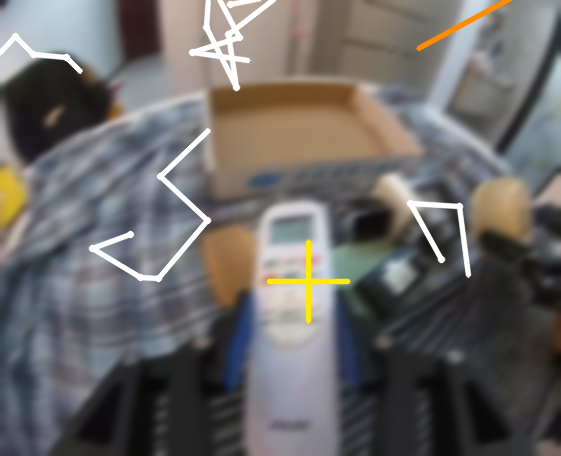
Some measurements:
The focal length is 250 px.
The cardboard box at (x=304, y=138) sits 11.6 inches from the camera.
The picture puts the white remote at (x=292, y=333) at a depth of 3.8 inches.
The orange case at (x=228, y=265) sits 6.6 inches from the camera.
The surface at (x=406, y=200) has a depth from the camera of 7.5 inches.
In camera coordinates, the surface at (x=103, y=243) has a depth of 7.6 inches.
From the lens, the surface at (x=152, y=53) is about 108.6 inches away.
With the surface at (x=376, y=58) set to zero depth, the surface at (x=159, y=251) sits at -30.9 inches.
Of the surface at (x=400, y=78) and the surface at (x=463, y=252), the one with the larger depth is the surface at (x=400, y=78).
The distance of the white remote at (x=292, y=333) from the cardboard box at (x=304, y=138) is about 10.0 inches.
